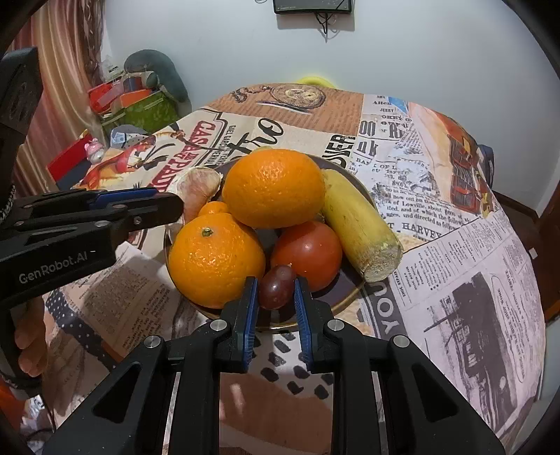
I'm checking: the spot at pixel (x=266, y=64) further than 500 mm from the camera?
Yes
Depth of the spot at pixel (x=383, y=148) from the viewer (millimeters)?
301 mm from the camera.
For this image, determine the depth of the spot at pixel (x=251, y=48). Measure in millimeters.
Its depth is about 916 mm.
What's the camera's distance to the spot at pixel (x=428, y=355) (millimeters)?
Somewhere near 113 mm.
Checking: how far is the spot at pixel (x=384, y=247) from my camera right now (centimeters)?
I'd say 11.8 cm.
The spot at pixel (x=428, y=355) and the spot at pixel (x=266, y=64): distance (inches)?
~54.6 in
